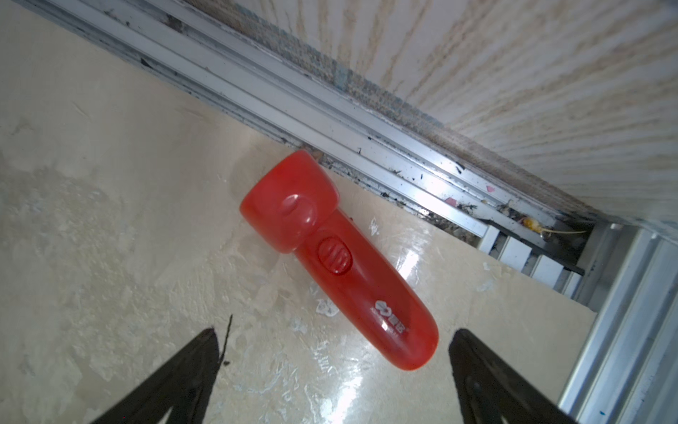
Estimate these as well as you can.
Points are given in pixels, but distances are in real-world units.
pixel (184, 244) → pixel (405, 246) length:
140mm.
camera depth of pixel (462, 143):
181mm.
range to pixel (558, 75):
90mm.
spatial distance pixel (50, 272) to pixel (558, 75):
272mm.
pixel (425, 143) vs pixel (158, 273) nearer camera:
Pixel (158, 273).
depth to pixel (184, 244):
147mm.
